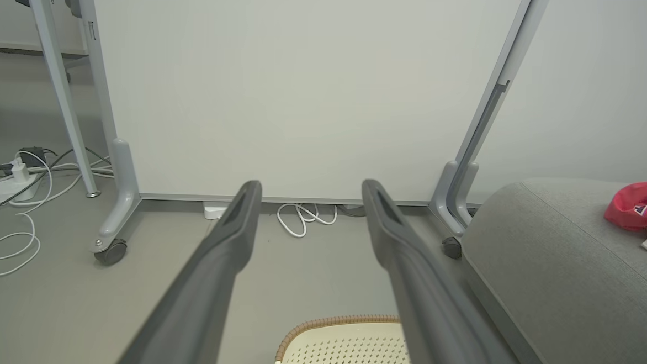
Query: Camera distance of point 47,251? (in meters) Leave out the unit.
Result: 0.634
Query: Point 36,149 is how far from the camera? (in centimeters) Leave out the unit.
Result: 88.0
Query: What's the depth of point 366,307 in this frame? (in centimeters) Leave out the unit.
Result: 64.9
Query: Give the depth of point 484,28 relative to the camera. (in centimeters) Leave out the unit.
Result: 64.7
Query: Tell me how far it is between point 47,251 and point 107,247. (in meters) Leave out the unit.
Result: 0.193
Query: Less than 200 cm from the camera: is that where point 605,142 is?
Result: yes
